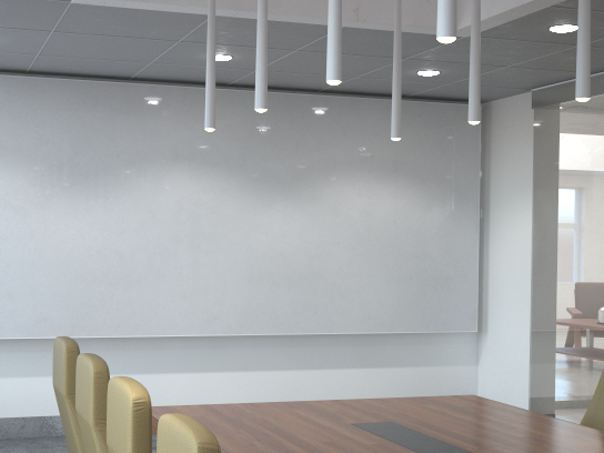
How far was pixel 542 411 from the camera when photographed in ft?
32.6

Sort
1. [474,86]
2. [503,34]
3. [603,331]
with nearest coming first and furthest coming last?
1. [474,86]
2. [503,34]
3. [603,331]

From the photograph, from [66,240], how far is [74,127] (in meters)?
1.08

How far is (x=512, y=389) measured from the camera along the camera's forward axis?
10.5 meters

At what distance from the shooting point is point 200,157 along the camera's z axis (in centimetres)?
974

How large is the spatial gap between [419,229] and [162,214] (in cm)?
281

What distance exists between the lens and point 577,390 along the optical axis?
31.0 feet

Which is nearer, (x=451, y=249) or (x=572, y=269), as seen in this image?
(x=572, y=269)

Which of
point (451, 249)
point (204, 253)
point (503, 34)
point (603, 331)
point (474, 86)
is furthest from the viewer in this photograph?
point (451, 249)

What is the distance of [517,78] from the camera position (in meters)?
9.54

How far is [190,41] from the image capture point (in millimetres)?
7844

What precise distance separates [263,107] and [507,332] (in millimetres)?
5981

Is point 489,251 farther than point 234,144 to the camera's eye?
Yes

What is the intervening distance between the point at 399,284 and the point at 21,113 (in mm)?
4264

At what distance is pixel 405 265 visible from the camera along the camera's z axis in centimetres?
1056

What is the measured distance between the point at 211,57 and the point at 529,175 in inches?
195

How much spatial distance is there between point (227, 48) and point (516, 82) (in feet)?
10.4

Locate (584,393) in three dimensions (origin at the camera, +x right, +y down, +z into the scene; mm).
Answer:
(2620, 1558, 9343)

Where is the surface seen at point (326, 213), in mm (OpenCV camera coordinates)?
(254, -130, 10230)

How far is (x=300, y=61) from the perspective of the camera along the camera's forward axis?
8.69m

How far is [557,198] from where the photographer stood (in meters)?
9.80

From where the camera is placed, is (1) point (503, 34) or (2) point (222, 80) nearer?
(1) point (503, 34)

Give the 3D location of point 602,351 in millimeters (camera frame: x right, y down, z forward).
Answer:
(2715, 1137, 9131)
